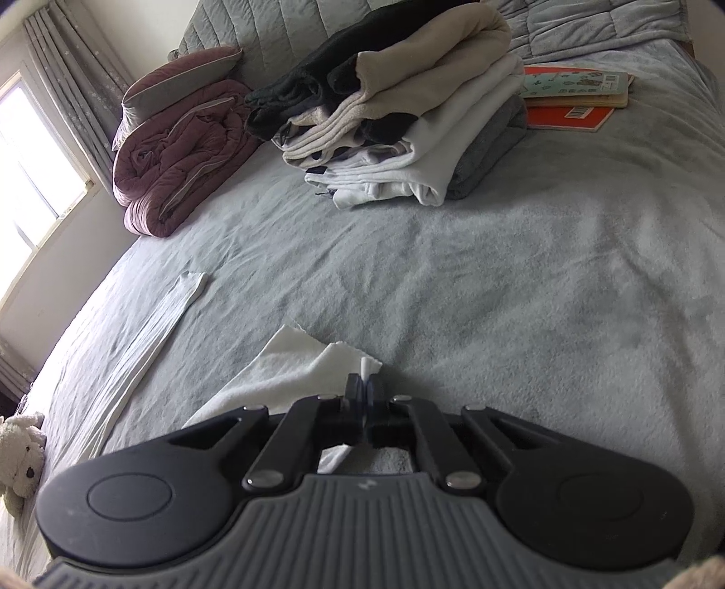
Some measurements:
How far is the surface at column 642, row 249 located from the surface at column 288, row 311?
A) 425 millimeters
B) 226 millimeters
B
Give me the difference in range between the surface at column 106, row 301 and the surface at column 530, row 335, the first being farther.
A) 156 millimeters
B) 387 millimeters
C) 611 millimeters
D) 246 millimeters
C
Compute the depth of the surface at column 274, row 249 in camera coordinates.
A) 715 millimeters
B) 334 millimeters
B
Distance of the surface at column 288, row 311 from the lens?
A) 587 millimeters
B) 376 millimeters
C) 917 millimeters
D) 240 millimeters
D
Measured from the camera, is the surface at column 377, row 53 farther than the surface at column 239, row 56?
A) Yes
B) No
B
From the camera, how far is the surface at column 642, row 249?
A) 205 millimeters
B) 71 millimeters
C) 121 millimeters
C
